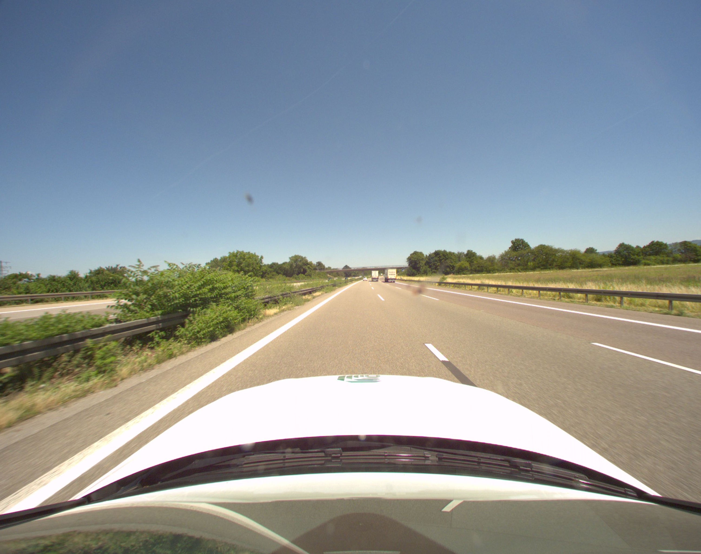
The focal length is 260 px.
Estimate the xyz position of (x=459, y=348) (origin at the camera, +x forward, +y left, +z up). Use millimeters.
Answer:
(5634, -2234, -1537)

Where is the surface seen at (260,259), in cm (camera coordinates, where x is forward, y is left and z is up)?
(6365, 2298, 395)

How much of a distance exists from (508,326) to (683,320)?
654cm

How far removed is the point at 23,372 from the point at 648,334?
12.7 metres

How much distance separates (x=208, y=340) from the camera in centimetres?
653

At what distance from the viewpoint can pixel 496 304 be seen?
567 inches

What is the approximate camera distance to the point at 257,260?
62.5m

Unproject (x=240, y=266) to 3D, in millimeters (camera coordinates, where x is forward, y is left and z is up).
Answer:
(56314, 24616, 1856)

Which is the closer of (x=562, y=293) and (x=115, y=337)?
(x=115, y=337)

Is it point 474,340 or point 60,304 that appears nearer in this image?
point 474,340

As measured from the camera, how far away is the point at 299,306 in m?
14.7

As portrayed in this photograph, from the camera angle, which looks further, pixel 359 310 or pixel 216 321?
pixel 359 310

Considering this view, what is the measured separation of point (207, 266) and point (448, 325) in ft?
25.1

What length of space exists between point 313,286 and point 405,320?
676 inches

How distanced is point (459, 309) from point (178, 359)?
1110 cm

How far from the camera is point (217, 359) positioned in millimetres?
5075

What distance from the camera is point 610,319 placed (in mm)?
9229

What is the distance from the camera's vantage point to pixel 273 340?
643 cm

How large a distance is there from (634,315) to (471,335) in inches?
322

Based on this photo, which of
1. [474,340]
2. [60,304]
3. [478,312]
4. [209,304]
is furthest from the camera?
[60,304]

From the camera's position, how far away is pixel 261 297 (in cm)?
1145

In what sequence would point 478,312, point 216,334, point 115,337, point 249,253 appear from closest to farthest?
point 115,337, point 216,334, point 478,312, point 249,253

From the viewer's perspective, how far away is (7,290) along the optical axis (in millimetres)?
19485
